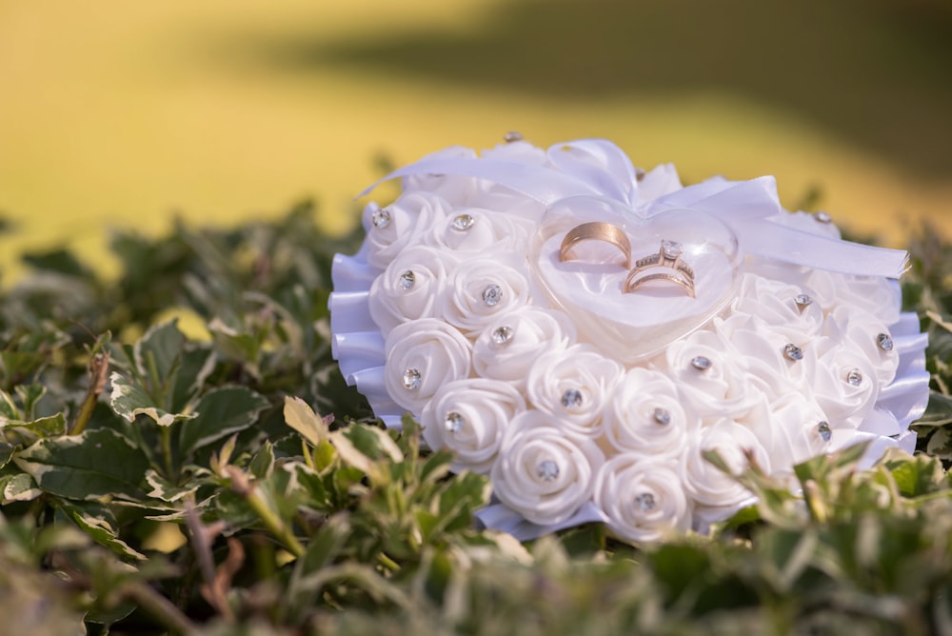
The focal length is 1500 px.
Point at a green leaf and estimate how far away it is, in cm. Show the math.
Pixel: (87, 466)
Edge pixels: (13, 460), (145, 470)
Apparent size = sqrt((145 - 13)^2 + (470 - 460)^2) = 132 px
Physical size: about 3.8 cm
Distance = focal length * physical size / apparent size = 1500 * 3.8 / 132 = 43.2 cm
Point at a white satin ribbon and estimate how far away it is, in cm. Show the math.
Pixel: (704, 196)
Edge pixels: (384, 177), (905, 257)
Apparent size = sqrt((905 - 384)^2 + (257 - 177)^2) = 527 px
Physical size: about 15.3 cm
Distance = focal length * physical size / apparent size = 1500 * 15.3 / 527 = 43.5 cm
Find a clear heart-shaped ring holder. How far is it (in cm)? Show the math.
Pixel: (634, 272)
Edge pixels: (529, 257), (737, 286)
Apparent size = sqrt((737 - 529)^2 + (286 - 257)^2) = 210 px
Physical size: about 5.7 cm
Distance = focal length * physical size / apparent size = 1500 * 5.7 / 210 = 40.7 cm
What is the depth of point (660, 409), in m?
0.375
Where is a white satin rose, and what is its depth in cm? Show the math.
Pixel: (544, 469)
Edge pixels: (509, 423), (576, 510)
Apparent size = sqrt((576 - 509)^2 + (510 - 423)^2) = 110 px
Physical size: about 2.7 cm
Distance = focal length * physical size / apparent size = 1500 * 2.7 / 110 = 36.8 cm
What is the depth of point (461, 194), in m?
0.445
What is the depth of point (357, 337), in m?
0.413
